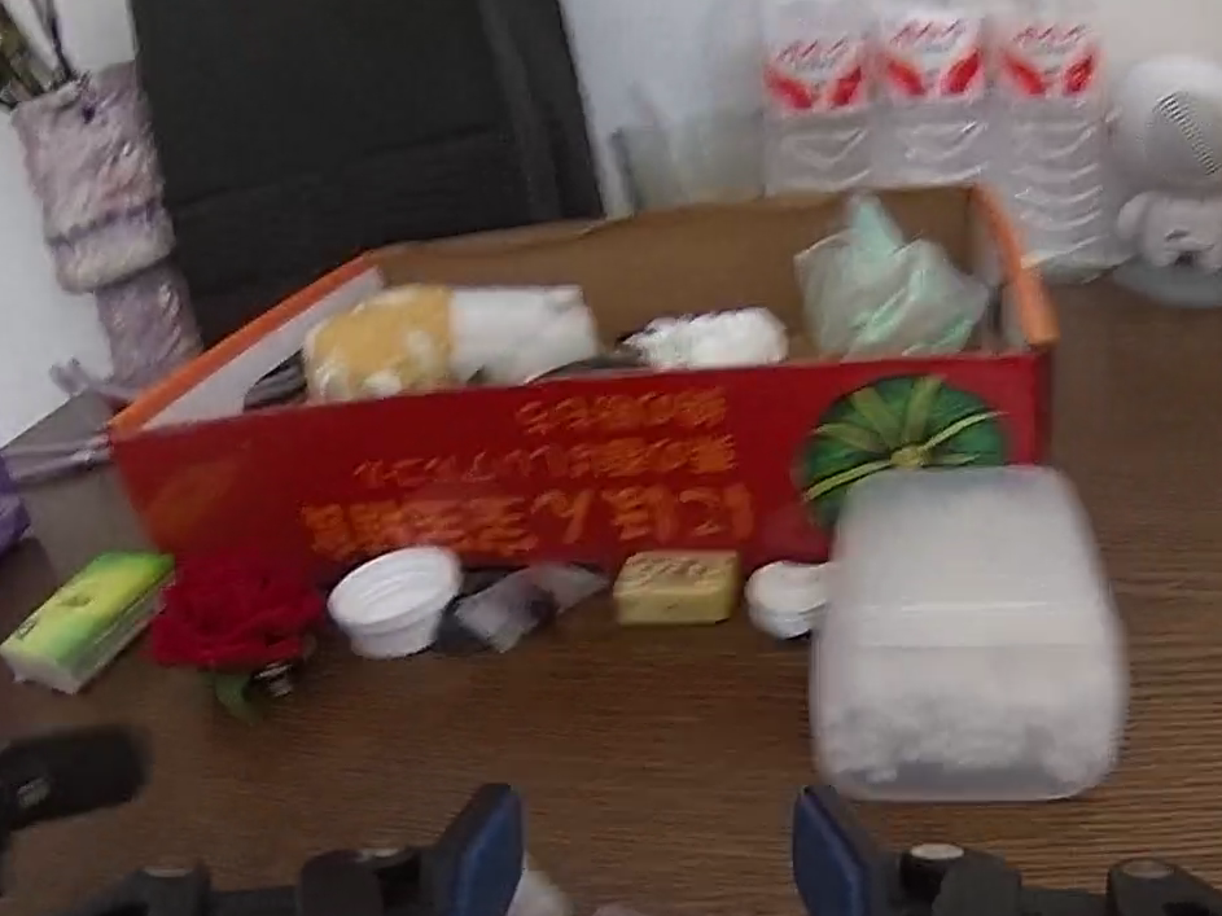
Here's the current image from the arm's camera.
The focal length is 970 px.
Q1. Which way should a wrist camera swing, left or right, to re-center its view from the yellow block at pixel [677, 586] to the green tissue pack?
A1. left

Q2. If the image is split into two equal columns numbered 0 and 1 from the right, which holds the green tissue pack, column 1 or column 0?
A2. column 1

Q3. To avoid crossing, the arm entering from the image's left edge should take which object, the white cap at pixel [391, 599] or the yellow block at pixel [677, 586]?
A3. the white cap

